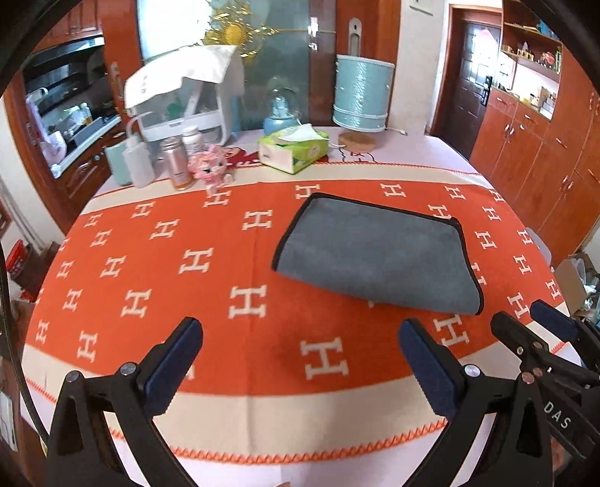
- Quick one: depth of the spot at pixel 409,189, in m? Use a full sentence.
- The camera is separated from the spot at pixel 409,189 by 0.447 m.
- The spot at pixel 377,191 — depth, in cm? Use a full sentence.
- The distance between the lens and the spot at pixel 377,191 is 43.6 cm.
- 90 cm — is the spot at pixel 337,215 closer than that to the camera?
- Yes
